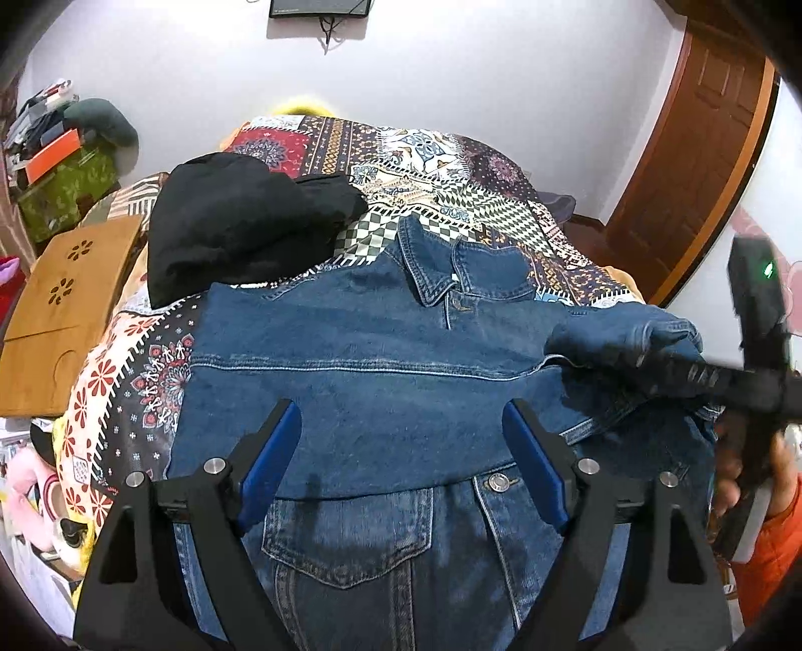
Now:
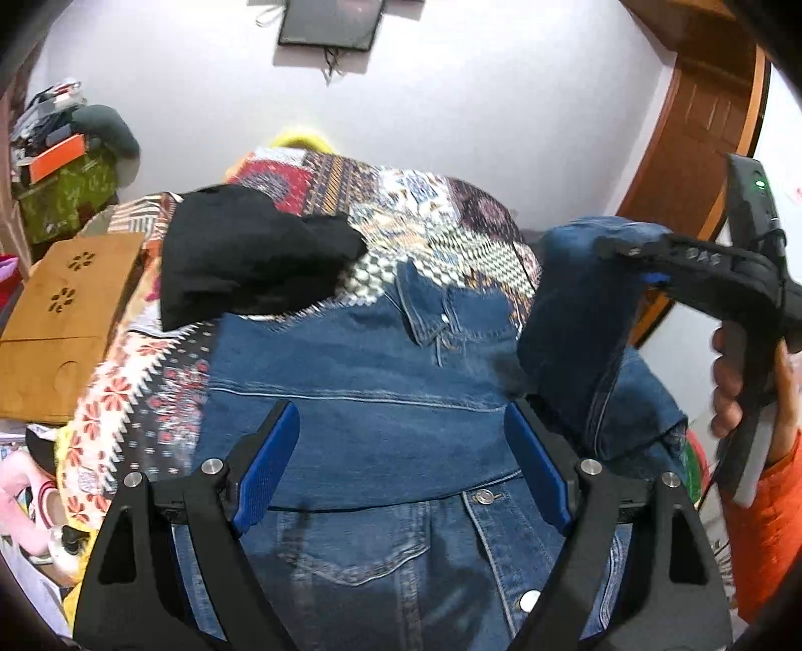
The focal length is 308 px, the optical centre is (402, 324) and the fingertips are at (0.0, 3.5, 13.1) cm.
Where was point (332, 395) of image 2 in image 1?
[325, 366]
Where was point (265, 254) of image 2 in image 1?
[255, 217]
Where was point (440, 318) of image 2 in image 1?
[448, 277]
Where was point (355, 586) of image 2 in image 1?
[344, 588]
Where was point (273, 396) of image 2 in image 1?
[260, 369]
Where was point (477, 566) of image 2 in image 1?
[486, 568]
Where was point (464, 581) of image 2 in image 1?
[470, 586]
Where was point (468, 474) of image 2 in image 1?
[479, 456]
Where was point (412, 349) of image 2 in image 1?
[417, 310]
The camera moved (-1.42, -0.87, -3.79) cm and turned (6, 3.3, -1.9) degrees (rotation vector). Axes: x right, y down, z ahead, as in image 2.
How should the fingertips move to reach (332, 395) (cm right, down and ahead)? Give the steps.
Same point in image 1: (325, 366)
Lens distortion: small
Without the rotation = (325, 366) rotated by (-6, -3.3, 1.9) degrees = (302, 397)
Disparity in x = 302 - 332 = -30 px
Pixels from centre = 302 - 402 = -100 px
Depth = (focal length * move right - pixels from centre * move ahead) / disparity = (308 * (-1.42) - (-100) * (-3.79)) / (-30) = (-437.36 - 379) / (-30) = -816.36 / (-30) = 27.2 cm
Right of the camera: about -6.4 cm
Down from the camera: about 6.5 cm
Offset = (right, down, depth) - fingertips = (-6.4, 6.5, 27.2) - (0.0, 3.5, 13.1) = (-6.4, 3.0, 14.1) cm
Would the fingertips close on that exact spot? no
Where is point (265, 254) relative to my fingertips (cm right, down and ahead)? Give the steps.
Same point in image 1: (255, 217)
Lens distortion: too large to triangulate
Depth by eye: about 31.6 cm
Right of the camera: about -15.4 cm
Down from the camera: about -7.9 cm
Offset = (right, down, depth) - fingertips = (-15.4, -7.9, 31.6) - (0.0, 3.5, 13.1) = (-15.4, -11.4, 18.5) cm
Would the fingertips close on that exact spot? no
